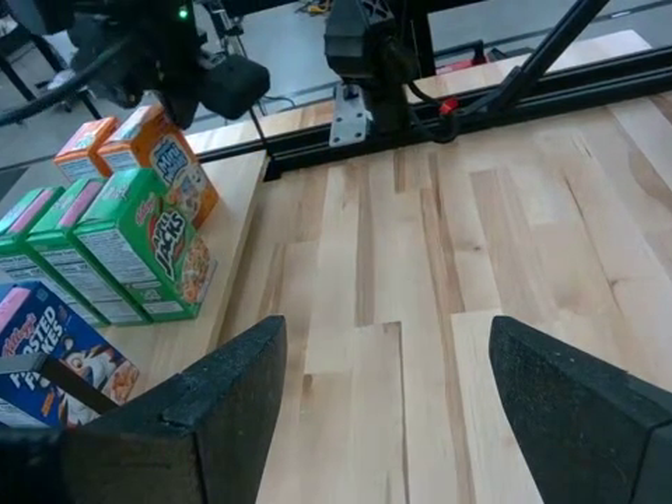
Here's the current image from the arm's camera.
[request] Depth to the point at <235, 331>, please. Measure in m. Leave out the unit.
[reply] 0.454
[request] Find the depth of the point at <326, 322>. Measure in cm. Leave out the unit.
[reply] 43.0
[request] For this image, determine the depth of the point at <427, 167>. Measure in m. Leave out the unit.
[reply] 0.554
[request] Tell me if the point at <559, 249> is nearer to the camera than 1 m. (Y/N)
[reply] Y
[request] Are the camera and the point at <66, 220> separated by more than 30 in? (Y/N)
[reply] N
